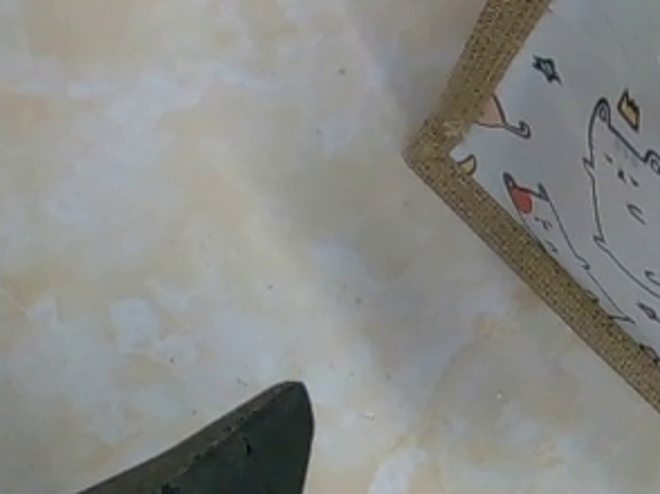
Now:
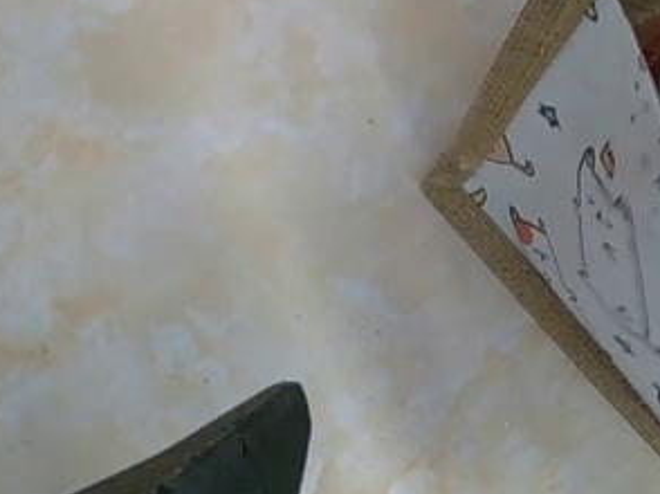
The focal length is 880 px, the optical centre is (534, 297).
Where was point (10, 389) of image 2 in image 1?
out of view
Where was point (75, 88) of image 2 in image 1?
[11, 41]
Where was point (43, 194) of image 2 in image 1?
out of view
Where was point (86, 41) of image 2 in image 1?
out of view
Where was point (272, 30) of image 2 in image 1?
out of view
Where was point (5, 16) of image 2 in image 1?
out of view
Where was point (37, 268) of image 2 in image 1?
out of view
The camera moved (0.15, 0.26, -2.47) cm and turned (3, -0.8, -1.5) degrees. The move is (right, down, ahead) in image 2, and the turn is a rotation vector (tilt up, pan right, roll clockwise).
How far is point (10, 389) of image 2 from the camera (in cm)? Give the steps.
In image 1: out of view, so can't triangulate
Depth: about 28.2 cm
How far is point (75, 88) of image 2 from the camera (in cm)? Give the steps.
In image 1: (11, 41)
Lens distortion: too large to triangulate
Depth: about 30.5 cm
